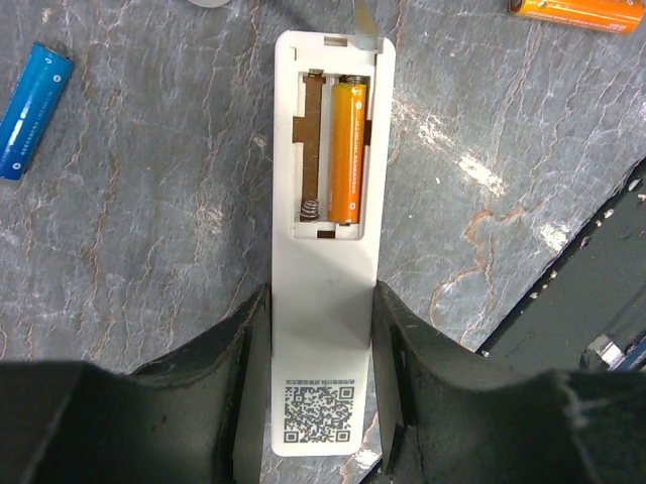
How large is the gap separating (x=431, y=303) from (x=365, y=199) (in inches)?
2.43

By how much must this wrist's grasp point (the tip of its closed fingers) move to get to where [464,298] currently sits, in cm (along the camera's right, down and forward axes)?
(5.8, 0.4, 1.4)

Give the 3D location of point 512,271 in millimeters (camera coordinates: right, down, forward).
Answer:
(75, 12, 162)

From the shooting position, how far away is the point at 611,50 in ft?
0.465

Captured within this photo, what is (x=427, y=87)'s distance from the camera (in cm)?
13.8

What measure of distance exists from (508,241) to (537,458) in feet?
0.437

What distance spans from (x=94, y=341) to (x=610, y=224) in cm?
21.0

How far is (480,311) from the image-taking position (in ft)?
0.543

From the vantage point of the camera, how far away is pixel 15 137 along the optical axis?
120mm

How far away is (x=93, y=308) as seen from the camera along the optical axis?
0.147 metres

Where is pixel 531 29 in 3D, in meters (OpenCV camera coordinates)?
(0.071, -0.075, 0.137)

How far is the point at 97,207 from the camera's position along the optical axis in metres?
0.137

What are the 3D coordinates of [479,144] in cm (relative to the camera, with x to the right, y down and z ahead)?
(5.6, -3.6, 14.6)

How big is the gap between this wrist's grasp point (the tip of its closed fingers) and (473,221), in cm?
6.5

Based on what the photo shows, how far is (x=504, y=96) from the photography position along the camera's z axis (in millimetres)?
142

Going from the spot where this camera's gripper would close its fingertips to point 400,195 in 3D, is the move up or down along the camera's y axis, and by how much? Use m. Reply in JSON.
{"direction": "up", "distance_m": 0.037}

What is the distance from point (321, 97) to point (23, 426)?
108 millimetres

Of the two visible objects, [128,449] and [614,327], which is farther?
[614,327]

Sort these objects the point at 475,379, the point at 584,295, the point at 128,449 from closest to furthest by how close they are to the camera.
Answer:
1. the point at 128,449
2. the point at 475,379
3. the point at 584,295

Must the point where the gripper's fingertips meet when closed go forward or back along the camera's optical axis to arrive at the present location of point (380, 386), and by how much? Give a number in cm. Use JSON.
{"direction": "back", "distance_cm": 3.3}

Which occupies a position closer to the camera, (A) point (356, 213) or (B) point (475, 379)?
(B) point (475, 379)

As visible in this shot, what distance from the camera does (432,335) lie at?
0.096m

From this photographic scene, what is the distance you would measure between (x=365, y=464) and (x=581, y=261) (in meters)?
0.131

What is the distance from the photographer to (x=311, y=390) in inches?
5.60

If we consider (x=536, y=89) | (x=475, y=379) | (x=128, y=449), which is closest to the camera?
(x=128, y=449)

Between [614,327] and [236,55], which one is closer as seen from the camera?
[236,55]

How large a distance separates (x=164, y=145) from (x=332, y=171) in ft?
0.195
